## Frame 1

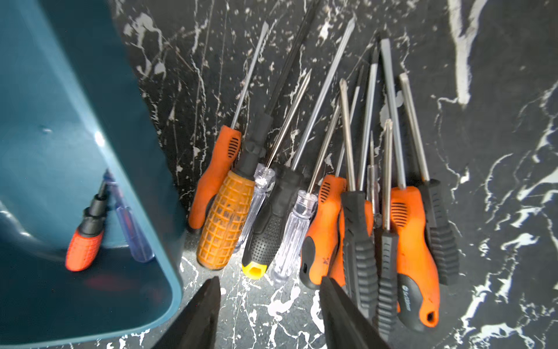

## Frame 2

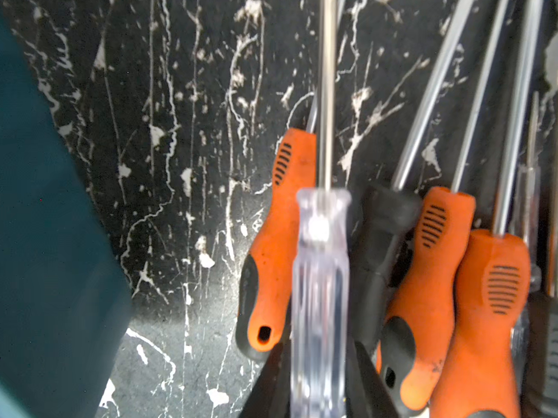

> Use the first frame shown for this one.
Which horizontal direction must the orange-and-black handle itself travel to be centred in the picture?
Right.
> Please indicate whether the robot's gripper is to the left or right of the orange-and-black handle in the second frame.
Left.
